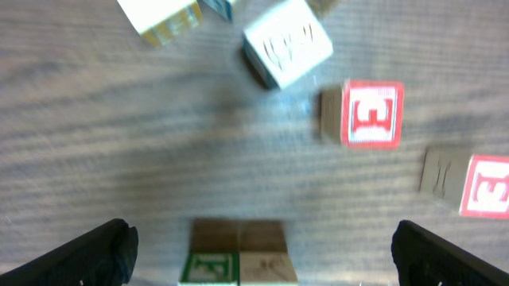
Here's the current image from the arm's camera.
What's the actual width across the red-framed cube near <374, 98>, in millimeters? Reply in plain English.

It's about 29 millimeters across.

Please report the distance between the lens and the red-framed cube near <374, 98>. Report lengths in millimeters. Reply in plain English.

It's 120 millimeters away.

